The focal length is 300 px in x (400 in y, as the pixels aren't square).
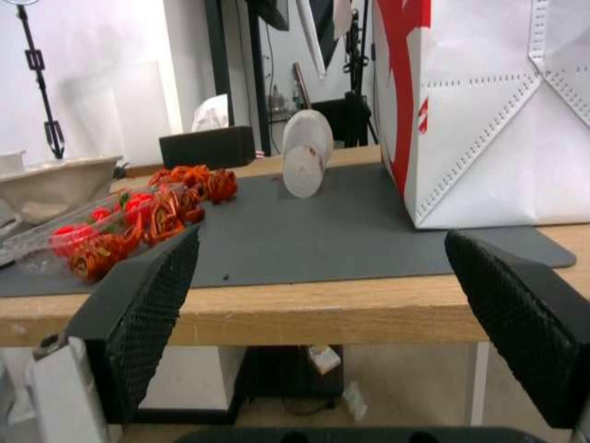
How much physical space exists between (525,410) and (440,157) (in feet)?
3.62

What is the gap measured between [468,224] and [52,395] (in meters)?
0.29

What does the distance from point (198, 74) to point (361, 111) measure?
1315 millimetres

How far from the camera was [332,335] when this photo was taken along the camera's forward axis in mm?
198

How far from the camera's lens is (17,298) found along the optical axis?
10.80 inches

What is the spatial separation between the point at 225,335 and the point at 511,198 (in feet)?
0.81

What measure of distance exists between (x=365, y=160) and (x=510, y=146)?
0.37m

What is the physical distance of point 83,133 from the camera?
88.3 cm

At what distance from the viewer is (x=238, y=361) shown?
48.29 inches

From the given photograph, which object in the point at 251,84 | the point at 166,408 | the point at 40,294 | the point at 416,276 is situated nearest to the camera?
the point at 416,276

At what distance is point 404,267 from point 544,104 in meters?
0.15

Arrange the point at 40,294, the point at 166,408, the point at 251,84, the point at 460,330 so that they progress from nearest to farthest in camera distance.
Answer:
1. the point at 460,330
2. the point at 40,294
3. the point at 166,408
4. the point at 251,84

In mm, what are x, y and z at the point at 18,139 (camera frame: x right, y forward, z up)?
(-856, 907, 187)

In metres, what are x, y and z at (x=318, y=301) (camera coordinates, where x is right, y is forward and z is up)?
(0.016, 0.204, -0.042)

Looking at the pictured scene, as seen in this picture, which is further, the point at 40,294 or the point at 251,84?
the point at 251,84

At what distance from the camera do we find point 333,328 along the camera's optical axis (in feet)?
0.65

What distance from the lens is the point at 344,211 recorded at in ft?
1.16

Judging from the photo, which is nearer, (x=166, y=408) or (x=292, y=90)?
(x=166, y=408)

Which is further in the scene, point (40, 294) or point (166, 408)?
point (166, 408)

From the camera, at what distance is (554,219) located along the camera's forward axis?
9.62 inches

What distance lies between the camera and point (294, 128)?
50.9 centimetres

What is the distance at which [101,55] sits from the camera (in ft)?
2.71

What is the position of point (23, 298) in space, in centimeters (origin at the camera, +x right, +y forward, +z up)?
(-25.2, 27.2, -5.4)
